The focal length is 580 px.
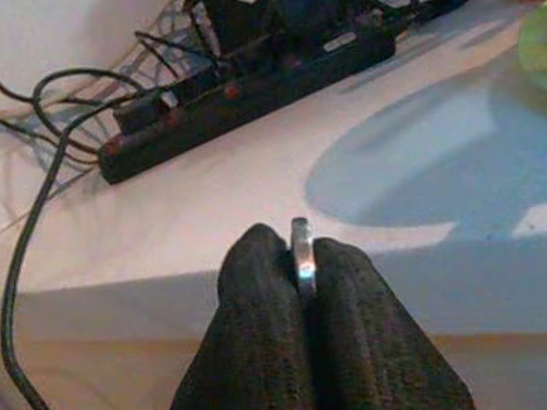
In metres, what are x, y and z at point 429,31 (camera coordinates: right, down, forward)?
(0.114, -0.127, 0.425)

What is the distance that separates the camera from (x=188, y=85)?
0.479 metres

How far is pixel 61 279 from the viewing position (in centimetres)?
29.6

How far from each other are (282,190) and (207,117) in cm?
19.1

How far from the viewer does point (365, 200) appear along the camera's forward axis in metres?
0.218

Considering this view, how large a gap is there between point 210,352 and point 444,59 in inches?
12.16

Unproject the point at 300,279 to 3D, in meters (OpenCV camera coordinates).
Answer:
(0.004, 0.011, 0.083)

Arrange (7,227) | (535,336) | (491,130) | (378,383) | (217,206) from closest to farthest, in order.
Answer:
(378,383)
(535,336)
(491,130)
(217,206)
(7,227)

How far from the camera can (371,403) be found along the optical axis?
6.1 cm

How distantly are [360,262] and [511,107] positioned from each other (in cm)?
17.7

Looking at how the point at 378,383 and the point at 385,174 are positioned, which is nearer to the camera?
the point at 378,383

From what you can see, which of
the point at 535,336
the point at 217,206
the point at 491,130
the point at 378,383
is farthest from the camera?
the point at 217,206

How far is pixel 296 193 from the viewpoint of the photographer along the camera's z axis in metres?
0.255

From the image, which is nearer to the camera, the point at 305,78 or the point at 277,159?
the point at 277,159

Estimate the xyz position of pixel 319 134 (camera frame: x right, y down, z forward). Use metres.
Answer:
(0.025, -0.039, 0.321)

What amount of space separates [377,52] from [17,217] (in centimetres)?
37.9

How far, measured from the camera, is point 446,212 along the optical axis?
0.609ft

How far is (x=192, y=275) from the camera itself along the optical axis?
0.760 feet

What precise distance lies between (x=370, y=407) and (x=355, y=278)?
2.2 cm

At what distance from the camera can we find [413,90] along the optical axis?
1.024 feet

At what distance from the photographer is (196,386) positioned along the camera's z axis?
67 millimetres

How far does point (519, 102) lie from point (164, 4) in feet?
2.020
